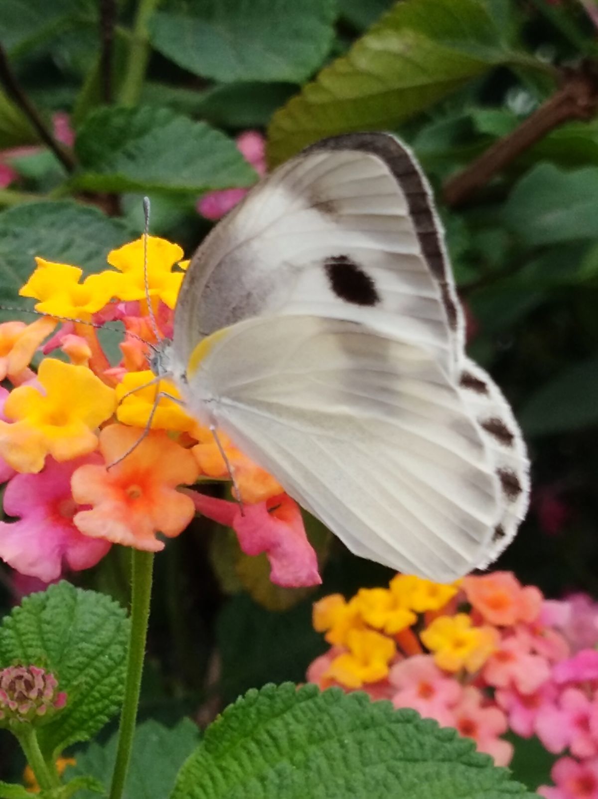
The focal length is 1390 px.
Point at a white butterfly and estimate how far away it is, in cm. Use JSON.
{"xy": [353, 360], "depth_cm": 10.9}
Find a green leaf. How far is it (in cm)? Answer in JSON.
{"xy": [155, 153], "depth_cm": 13.9}
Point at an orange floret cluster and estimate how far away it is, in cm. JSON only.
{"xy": [446, 653], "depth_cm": 12.0}
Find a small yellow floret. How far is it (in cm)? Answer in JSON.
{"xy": [459, 642], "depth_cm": 12.2}
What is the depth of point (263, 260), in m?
0.105
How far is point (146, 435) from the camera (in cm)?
9.8
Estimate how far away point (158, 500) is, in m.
0.097
